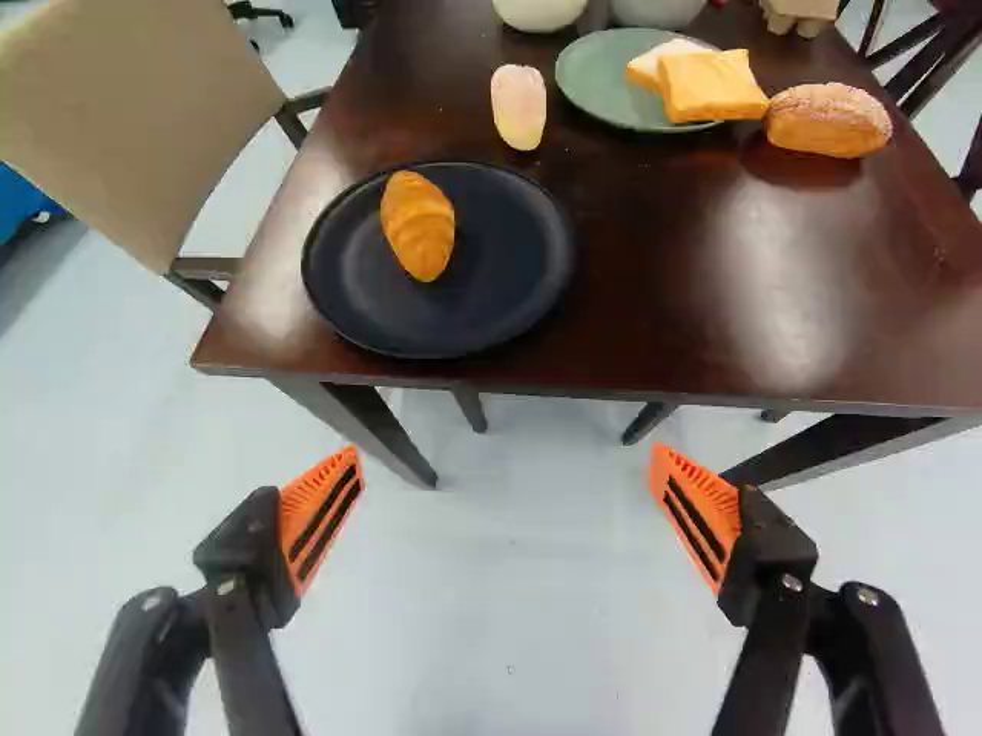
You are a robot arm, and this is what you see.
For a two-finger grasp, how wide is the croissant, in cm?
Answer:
6.5 centimeters.
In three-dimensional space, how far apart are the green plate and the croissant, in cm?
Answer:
34.7 centimeters.
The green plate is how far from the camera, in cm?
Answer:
47.1 centimeters.
